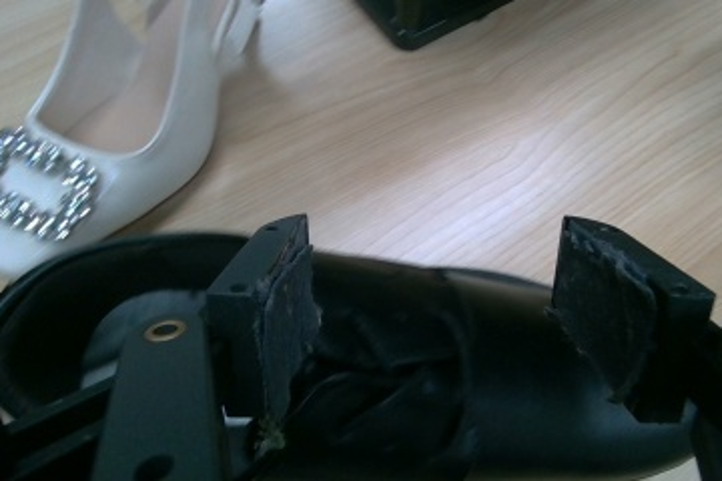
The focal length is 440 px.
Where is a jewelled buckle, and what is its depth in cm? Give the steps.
Pixel: (47, 223)
Opposite edges: (16, 227), (56, 145)
Apparent span = √((56 − 16)² + (227 − 145)²) = 91 px
Real span ≈ 4.1 cm
Depth = focal length × real span / apparent span = 440 × 4.1 / 91 = 19.8 cm
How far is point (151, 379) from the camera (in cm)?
5.9
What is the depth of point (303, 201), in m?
0.25
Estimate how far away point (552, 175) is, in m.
0.27
